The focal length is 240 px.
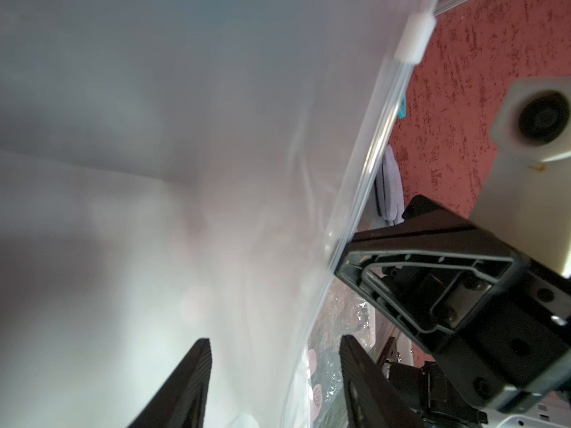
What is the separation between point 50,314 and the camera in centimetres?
10.0

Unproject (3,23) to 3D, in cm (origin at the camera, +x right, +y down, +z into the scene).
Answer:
(-12.0, -7.6, 9.6)

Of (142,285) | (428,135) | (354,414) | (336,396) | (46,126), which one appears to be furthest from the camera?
(428,135)

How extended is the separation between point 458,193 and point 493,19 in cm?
39.4

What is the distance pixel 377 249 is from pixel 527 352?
8.2cm

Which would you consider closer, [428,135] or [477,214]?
[477,214]

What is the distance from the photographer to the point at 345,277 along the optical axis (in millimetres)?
118

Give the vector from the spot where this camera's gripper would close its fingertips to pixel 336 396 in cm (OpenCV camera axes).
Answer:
(6.9, 17.2, 22.0)

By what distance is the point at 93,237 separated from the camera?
0.115 m

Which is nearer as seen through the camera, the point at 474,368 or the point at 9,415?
the point at 9,415

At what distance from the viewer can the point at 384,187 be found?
21.52 inches

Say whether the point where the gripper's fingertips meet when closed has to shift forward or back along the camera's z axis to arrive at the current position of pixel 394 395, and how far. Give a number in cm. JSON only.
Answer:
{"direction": "back", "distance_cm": 2.8}

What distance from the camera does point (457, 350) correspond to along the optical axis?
5.01 inches

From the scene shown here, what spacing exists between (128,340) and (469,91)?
2.704 ft

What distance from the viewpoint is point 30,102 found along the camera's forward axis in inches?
3.97

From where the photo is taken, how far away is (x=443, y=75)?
655 mm

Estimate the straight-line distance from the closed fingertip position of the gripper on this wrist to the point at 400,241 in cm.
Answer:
7.4

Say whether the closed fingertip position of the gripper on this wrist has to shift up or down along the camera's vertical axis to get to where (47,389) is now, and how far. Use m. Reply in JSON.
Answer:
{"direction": "down", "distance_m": 0.020}

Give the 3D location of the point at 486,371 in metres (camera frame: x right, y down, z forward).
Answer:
(0.096, 0.071, 0.119)

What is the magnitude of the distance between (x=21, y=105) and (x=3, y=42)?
0.080 feet

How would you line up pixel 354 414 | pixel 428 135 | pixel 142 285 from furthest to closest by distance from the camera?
pixel 428 135 > pixel 142 285 > pixel 354 414

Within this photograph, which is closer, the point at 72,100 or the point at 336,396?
the point at 72,100

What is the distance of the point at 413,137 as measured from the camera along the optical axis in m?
0.703

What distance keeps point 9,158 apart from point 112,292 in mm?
70

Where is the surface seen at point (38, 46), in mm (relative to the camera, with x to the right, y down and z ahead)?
(-113, -72, 105)

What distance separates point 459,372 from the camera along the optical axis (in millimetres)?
126

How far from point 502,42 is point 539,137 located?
70.2cm
